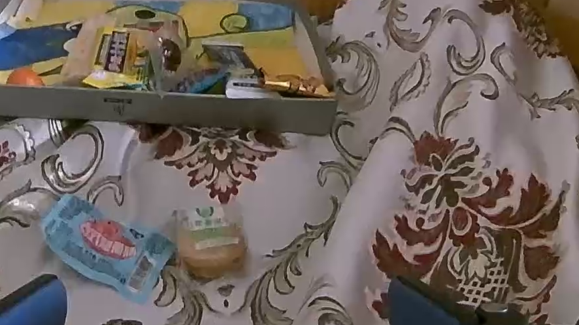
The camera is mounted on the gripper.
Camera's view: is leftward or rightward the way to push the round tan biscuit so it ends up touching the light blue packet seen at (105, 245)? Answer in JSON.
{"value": "leftward"}
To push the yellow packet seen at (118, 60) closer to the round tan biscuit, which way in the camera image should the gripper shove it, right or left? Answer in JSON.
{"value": "right"}
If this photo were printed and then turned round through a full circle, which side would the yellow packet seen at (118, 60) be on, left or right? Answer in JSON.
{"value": "left"}
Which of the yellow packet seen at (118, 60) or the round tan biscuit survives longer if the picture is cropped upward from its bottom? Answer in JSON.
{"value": "the yellow packet"}
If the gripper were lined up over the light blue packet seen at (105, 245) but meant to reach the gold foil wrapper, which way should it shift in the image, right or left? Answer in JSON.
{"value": "right"}
